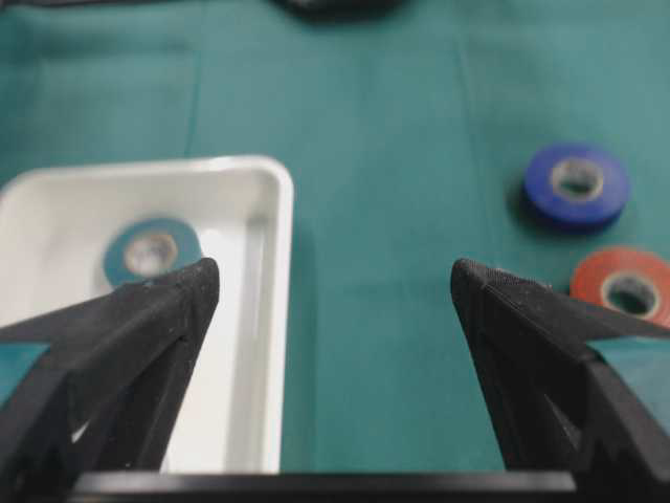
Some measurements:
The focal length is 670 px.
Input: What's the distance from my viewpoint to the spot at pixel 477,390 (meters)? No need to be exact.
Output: Roughly 0.43 m.
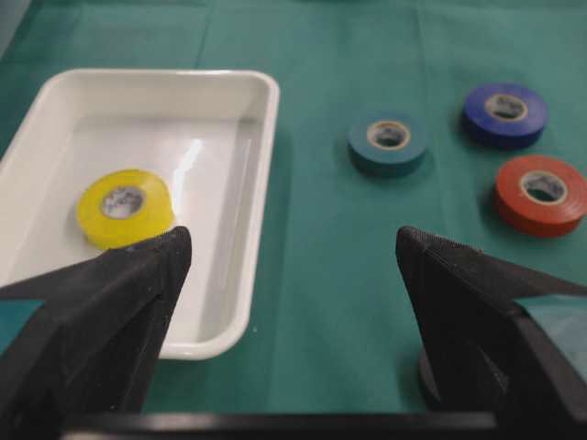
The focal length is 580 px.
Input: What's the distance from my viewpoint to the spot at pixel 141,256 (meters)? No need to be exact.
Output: Roughly 0.13 m.
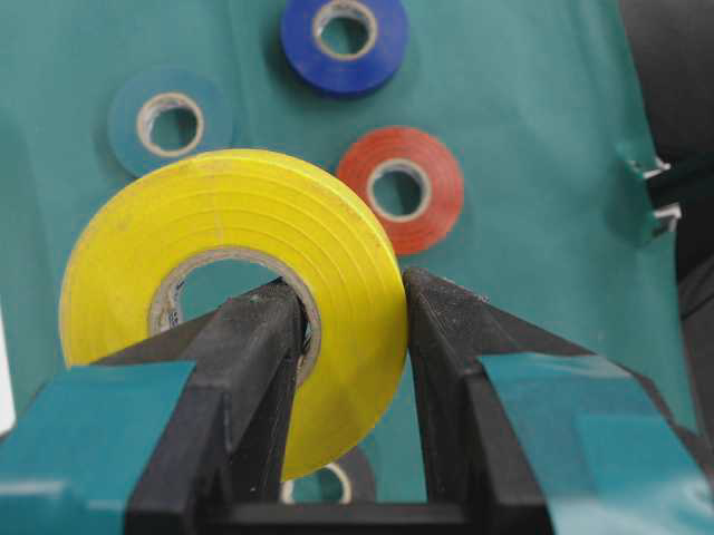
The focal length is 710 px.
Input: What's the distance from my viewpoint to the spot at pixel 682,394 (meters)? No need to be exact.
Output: Roughly 0.43 m.
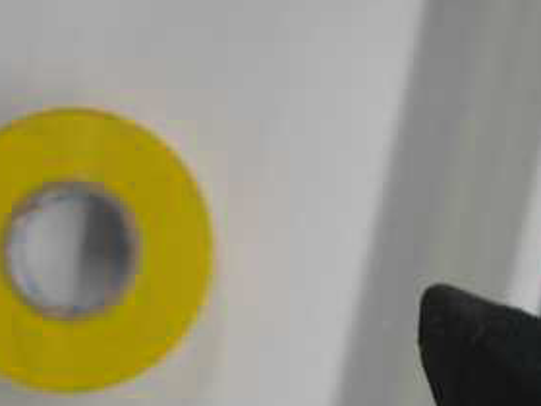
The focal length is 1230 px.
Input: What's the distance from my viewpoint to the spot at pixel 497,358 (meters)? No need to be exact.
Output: Roughly 0.14 m.
